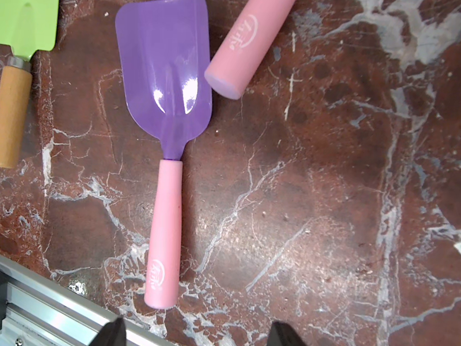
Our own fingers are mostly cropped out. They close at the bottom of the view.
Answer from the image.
Counting only the direction the gripper points, the purple shovel seen at (x=161, y=28) is ahead of the jaw tips by 15cm.
The side of the gripper that the purple shovel seen at (x=161, y=28) is on is the left.
